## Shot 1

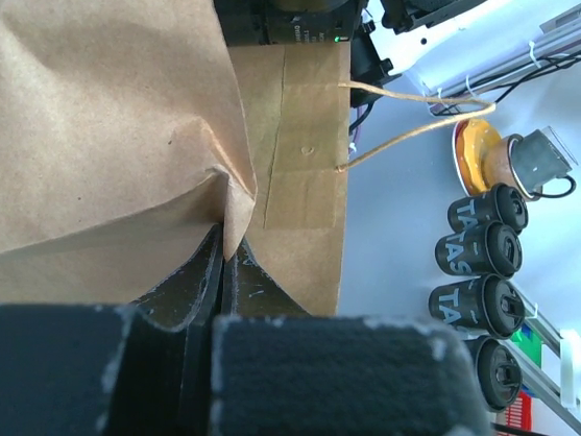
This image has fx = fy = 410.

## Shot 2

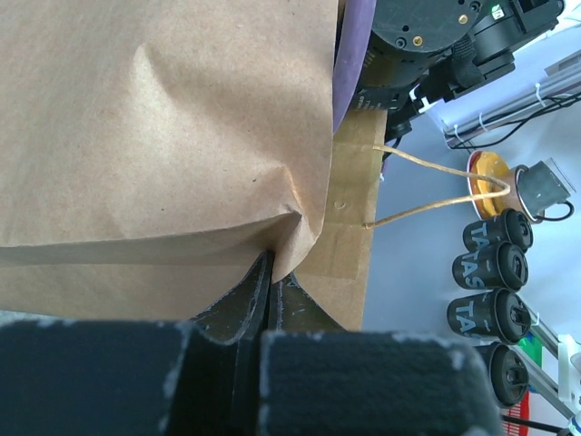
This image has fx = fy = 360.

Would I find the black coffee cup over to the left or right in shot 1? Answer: Right.
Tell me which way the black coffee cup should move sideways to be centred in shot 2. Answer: Left.
